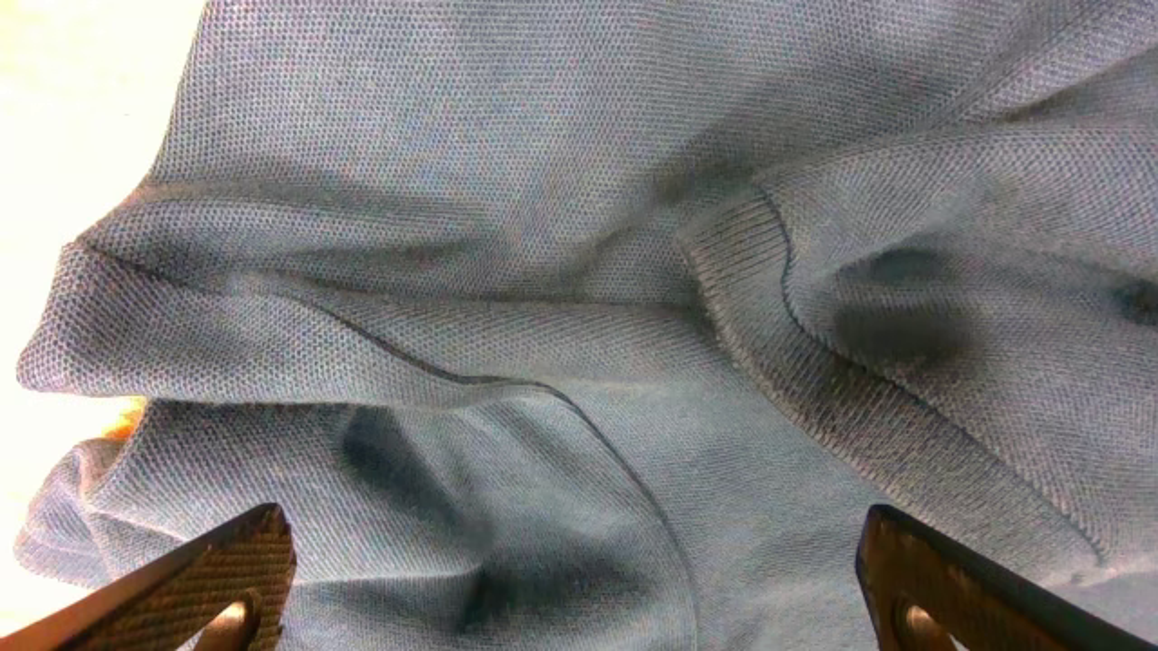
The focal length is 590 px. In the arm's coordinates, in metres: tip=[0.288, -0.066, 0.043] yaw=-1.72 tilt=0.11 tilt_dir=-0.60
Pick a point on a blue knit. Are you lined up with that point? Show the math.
Blue knit: pixel (597, 310)
Spot straight below the gripper: (566, 388)
Gap right in the picture: about 0.007 m
Gap up in the picture: about 0.020 m
Picture right, in the arm's axes = (cos(yaw), sin(yaw)) = (cos(-1.72), sin(-1.72)) = (-0.149, -0.989)
Picture up, in the arm's axes = (-sin(yaw), cos(yaw)) = (0.989, -0.149)
Move = gap right * picture right + gap up * picture up = 0.007 * (-0.149, -0.989) + 0.020 * (0.989, -0.149) = (0.019, -0.010) m
Goal = tip + move = (0.288, -0.066) + (0.019, -0.010) = (0.307, -0.076) m
Distance to move = sqrt(0.019^2 + (-0.010)^2) = 0.021 m
Lined up (within 0.02 m)? 0.021 >= 0.02, so no
